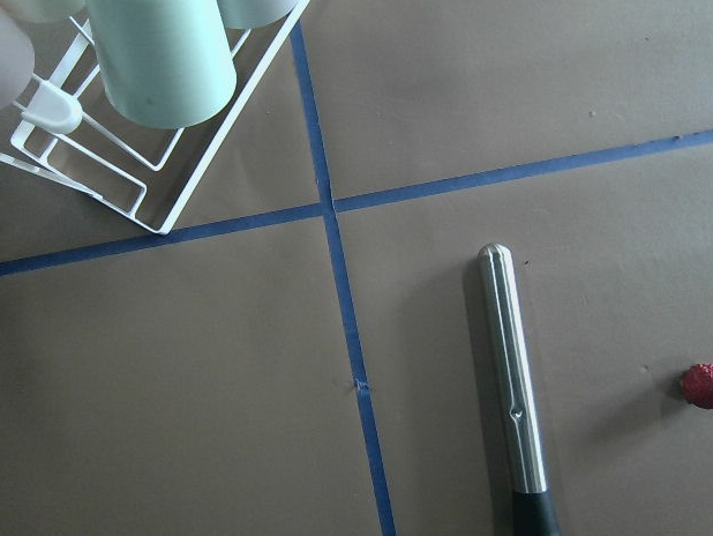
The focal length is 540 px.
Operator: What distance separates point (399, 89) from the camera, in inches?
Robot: 15.8 inches
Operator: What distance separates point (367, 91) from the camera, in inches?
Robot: 15.8 inches
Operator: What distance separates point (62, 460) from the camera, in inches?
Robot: 15.2 inches
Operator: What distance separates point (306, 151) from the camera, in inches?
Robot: 15.7 inches
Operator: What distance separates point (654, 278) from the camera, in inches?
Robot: 15.4 inches
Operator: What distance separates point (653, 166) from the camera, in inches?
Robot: 15.6 inches
